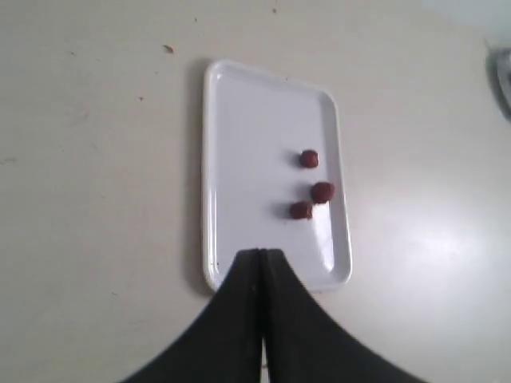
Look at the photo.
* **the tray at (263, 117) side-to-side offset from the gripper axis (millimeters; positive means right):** 10
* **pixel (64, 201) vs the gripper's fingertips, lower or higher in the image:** higher
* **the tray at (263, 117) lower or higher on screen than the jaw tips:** higher
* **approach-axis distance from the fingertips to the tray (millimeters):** 357
